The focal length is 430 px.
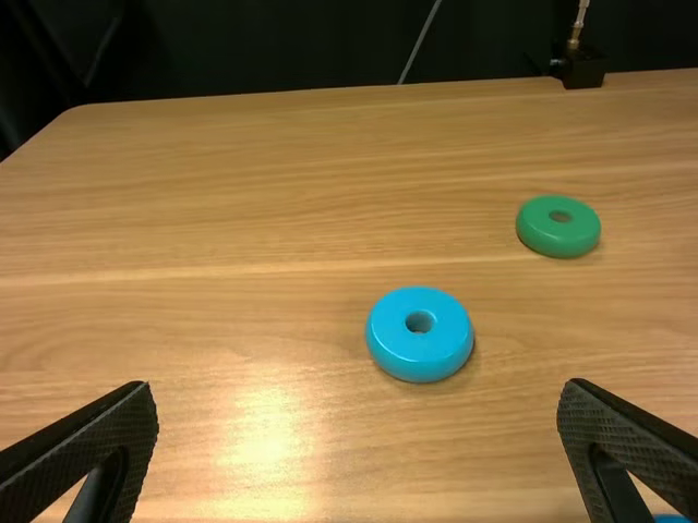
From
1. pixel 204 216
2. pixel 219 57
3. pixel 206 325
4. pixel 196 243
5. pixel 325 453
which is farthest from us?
pixel 219 57

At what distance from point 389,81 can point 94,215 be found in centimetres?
47.9

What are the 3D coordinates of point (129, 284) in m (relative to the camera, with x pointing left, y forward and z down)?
(0.164, 0.312, 0.019)

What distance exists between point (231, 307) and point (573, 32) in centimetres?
54.1

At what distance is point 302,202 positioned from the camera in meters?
0.379

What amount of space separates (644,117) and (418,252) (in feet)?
1.114

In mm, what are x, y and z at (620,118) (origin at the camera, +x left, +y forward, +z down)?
(-293, 462, -155)

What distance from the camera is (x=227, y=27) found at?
2.022 ft

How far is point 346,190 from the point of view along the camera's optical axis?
1.274 feet

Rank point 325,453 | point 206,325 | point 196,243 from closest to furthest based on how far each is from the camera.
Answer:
point 325,453 < point 206,325 < point 196,243

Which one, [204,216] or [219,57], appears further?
[219,57]

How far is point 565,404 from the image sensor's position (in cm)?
8.0

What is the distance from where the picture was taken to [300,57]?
0.639 metres

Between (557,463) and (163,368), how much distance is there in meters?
0.221

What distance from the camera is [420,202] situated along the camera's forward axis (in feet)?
1.207

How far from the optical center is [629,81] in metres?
0.538

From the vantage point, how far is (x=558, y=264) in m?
0.302

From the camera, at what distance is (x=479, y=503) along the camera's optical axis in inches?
7.50

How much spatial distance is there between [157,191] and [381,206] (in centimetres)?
21.7

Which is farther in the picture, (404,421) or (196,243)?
(196,243)

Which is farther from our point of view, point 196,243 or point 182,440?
point 196,243

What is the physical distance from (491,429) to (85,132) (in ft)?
1.832

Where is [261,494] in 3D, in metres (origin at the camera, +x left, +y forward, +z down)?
(0.043, 0.199, 0.111)
